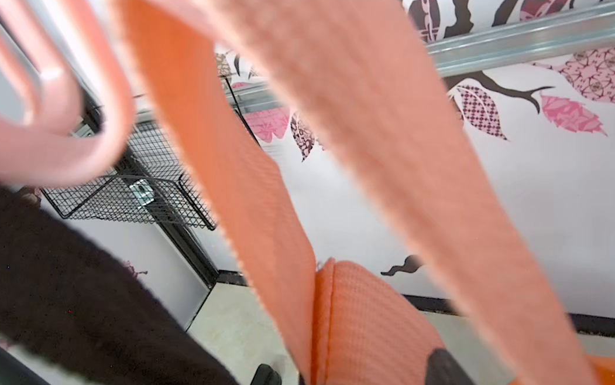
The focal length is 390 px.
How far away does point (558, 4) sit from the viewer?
14.29 inches

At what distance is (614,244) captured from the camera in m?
0.518

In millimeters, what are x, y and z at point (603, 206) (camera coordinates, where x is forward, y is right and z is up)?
(491, 372, -14)

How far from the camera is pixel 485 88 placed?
0.447m

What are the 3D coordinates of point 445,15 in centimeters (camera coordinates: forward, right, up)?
(40.4, 14.8, 17.8)

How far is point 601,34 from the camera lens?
0.331 meters

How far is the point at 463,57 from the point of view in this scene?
1.310ft

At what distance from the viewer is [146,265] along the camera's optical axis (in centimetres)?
86.5

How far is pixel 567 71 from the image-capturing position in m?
0.403

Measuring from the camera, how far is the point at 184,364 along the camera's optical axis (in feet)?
0.260

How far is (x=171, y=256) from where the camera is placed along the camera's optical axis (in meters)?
0.914

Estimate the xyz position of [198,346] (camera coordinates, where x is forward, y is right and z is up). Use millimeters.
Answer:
(84, -22, -29)

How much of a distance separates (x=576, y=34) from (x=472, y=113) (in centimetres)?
14.5

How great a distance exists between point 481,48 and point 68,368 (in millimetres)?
420
